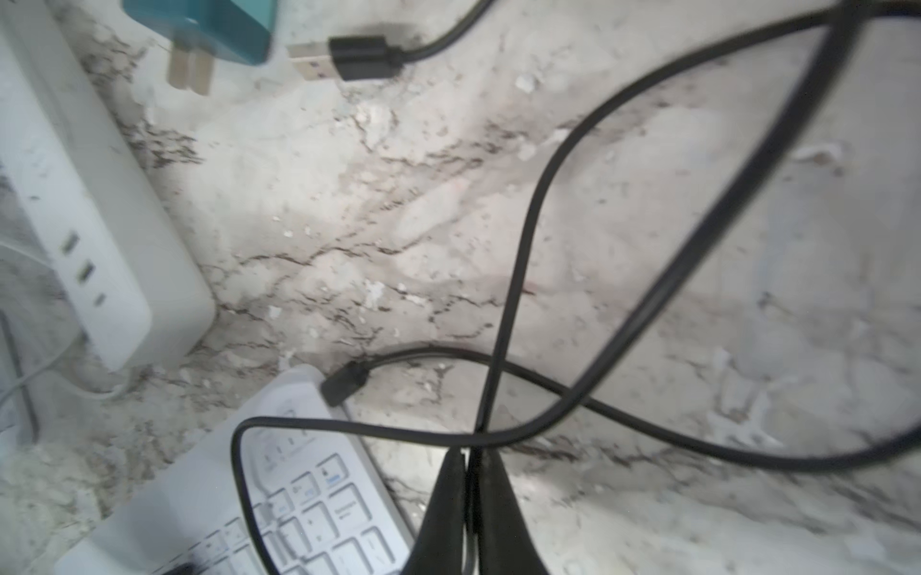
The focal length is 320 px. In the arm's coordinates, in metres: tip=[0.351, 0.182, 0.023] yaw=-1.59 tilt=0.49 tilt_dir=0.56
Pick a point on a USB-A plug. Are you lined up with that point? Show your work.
USB-A plug: at (343, 58)
Spot straight below the gripper: (476, 443)
Error right in the image ≈ -0.039 m
Error up in the image ≈ 0.115 m
Image right, in the arm's axes = (cos(yaw), sin(yaw)) = (cos(-1.59), sin(-1.59)) = (-0.019, -1.000)
Image up, in the arm's axes = (-sin(yaw), cos(yaw)) = (1.000, -0.019)
Move = error right × image right + error up × image up = -0.039 × (-0.019, -1.000) + 0.115 × (1.000, -0.019) = (0.116, 0.037) m
New position = tip + move = (0.351, 0.182) + (0.116, 0.037) = (0.467, 0.219) m
Length of the move = √(0.116² + 0.037²) = 0.122 m
Lined up (within 0.02 m)? 0.122 ≥ 0.02, so no
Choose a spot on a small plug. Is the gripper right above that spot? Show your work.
Small plug: at (343, 381)
Spot straight below the gripper: (476, 443)
Error right in the image ≈ -0.051 m
Error up in the image ≈ 0.015 m
Image right, in the arm's axes = (cos(yaw), sin(yaw)) = (cos(-1.59), sin(-1.59)) = (-0.019, -1.000)
Image up, in the arm's axes = (-sin(yaw), cos(yaw)) = (1.000, -0.019)
Move = error right × image right + error up × image up = -0.051 × (-0.019, -1.000) + 0.015 × (1.000, -0.019) = (0.016, 0.051) m
New position = tip + move = (0.351, 0.182) + (0.016, 0.051) = (0.367, 0.233) m
Length of the move = √(0.016² + 0.051²) = 0.053 m
Lined up (within 0.02 m)? 0.053 ≥ 0.02, so no
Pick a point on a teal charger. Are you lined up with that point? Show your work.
Teal charger: at (214, 24)
Spot straight below the gripper: (476, 443)
Error right in the image ≈ -0.087 m
Error up in the image ≈ 0.130 m
Image right, in the arm's axes = (cos(yaw), sin(yaw)) = (cos(-1.59), sin(-1.59)) = (-0.019, -1.000)
Image up, in the arm's axes = (-sin(yaw), cos(yaw)) = (1.000, -0.019)
Move = error right × image right + error up × image up = -0.087 × (-0.019, -1.000) + 0.130 × (1.000, -0.019) = (0.132, 0.085) m
New position = tip + move = (0.351, 0.182) + (0.132, 0.085) = (0.483, 0.267) m
Length of the move = √(0.132² + 0.085²) = 0.157 m
Lined up (within 0.02 m)? 0.157 ≥ 0.02, so no
